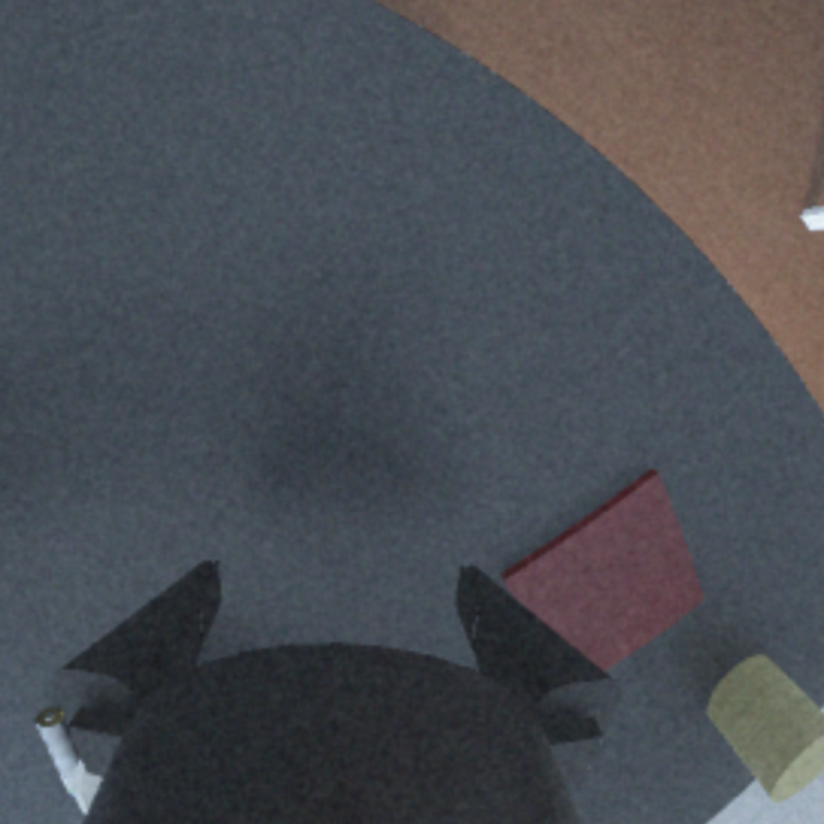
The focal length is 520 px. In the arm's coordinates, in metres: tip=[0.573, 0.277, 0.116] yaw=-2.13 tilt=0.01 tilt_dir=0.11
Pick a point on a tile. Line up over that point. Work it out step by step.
Tile: pixel (613, 574)
Going straight down, the gripper lands at: (340, 534)
Offset right in the image: about 0.096 m
Offset up in the image: about -0.014 m
Image right, in the arm's axes = (cos(yaw), sin(yaw)) = (cos(-2.13), sin(-2.13)) = (-0.531, -0.848)
Image up, in the arm's axes = (-sin(yaw), cos(yaw)) = (0.848, -0.531)
Move = offset right * image right + offset up * image up = 0.096 * (-0.531, -0.848) + (-0.014) * (0.848, -0.531) = (-0.063, -0.074) m
Target = tip + move = (0.573, 0.277) + (-0.063, -0.074) = (0.510, 0.203) m
Distance to move = sqrt((-0.063)^2 + (-0.074)^2) = 0.097 m
Lined up to begin with (within 0.02 m)? 0.097 >= 0.02, so no
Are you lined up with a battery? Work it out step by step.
Battery: pixel (59, 743)
Going straight down, the gripper lands at: (340, 534)
Offset right in the image: about -0.121 m
Offset up in the image: about -0.105 m
Image right, in the arm's axes = (cos(yaw), sin(yaw)) = (cos(-2.13), sin(-2.13)) = (-0.531, -0.848)
Image up, in the arm's axes = (-sin(yaw), cos(yaw)) = (0.848, -0.531)
Move = offset right * image right + offset up * image up = -0.121 * (-0.531, -0.848) + (-0.105) * (0.848, -0.531) = (-0.025, 0.158) m
Target = tip + move = (0.573, 0.277) + (-0.025, 0.158) = (0.548, 0.435) m
Distance to move = sqrt((-0.025)^2 + 0.158^2) = 0.160 m
Lined up (within 0.02 m)? 0.160 >= 0.02, so no
